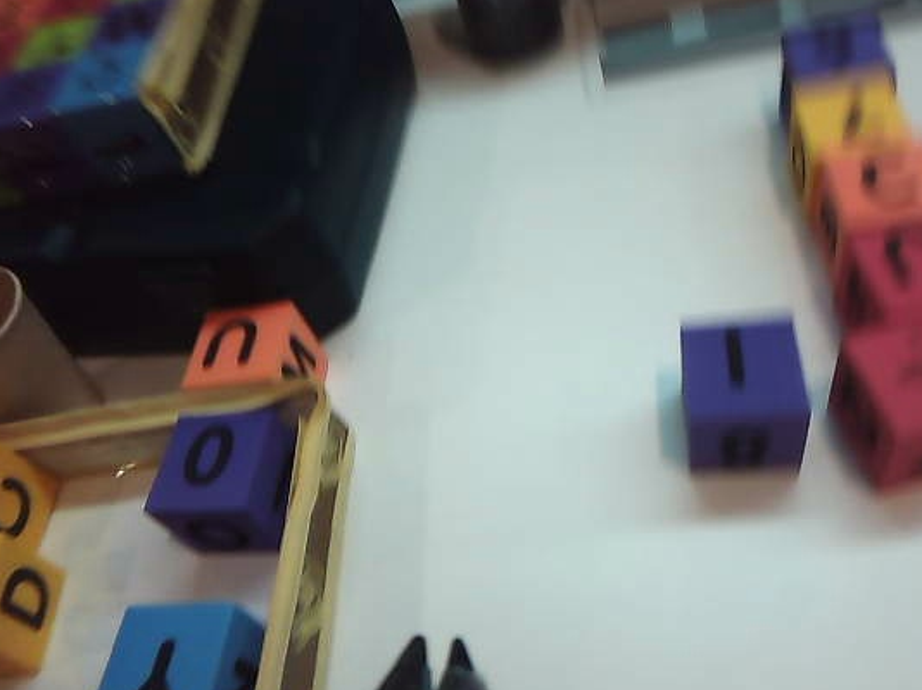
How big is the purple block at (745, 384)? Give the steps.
Real size ~ 6.8 cm
Edges: (743, 322), (748, 467)
Apparent size = sqrt((748 - 743)**2 + (467 - 322)**2) = 145 px
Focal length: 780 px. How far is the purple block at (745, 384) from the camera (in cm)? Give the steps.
Distance = focal length * real size / apparent size = 780 * 6.8 / 145 = 36.6 cm
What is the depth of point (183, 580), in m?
0.394
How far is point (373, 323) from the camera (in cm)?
47.4
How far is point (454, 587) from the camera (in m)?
0.366
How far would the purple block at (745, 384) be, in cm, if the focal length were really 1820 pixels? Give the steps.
Distance = focal length * real size / apparent size = 1820 * 6.8 / 145 = 85.4 cm
